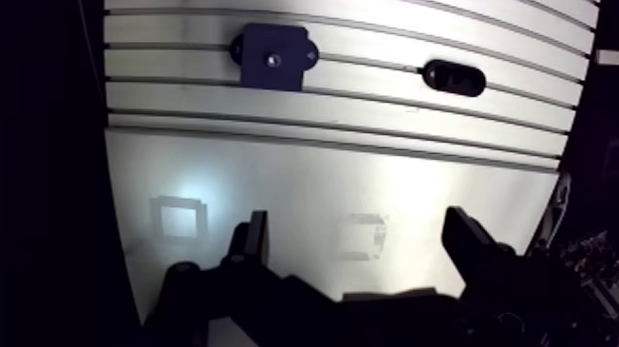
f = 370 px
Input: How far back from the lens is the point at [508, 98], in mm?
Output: 518 millimetres
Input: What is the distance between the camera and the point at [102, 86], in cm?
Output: 47.1 centimetres
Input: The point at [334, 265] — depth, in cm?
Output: 62.8 centimetres
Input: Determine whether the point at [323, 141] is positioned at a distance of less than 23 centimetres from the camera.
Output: Nope
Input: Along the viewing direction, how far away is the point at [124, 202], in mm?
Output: 542 millimetres
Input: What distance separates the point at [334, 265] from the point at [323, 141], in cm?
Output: 23.1 centimetres
